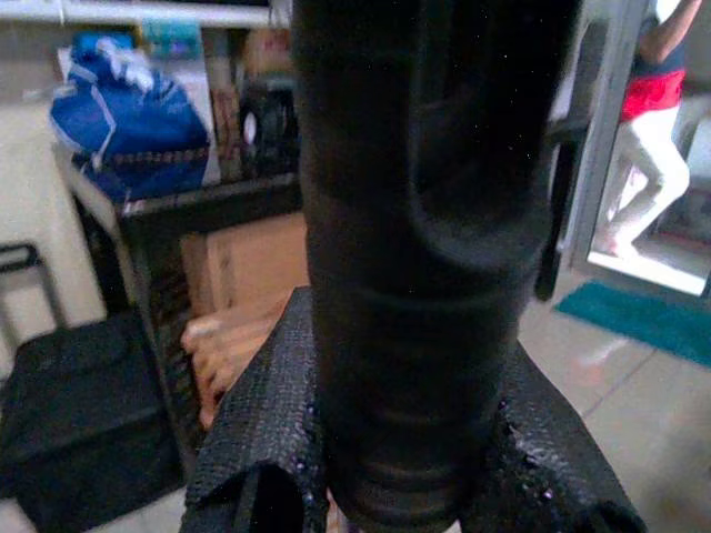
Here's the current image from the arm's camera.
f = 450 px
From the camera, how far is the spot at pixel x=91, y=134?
38 inches.
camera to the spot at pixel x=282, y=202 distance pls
Close to 34 inches.
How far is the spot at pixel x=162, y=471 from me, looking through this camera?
Approximately 39 inches.
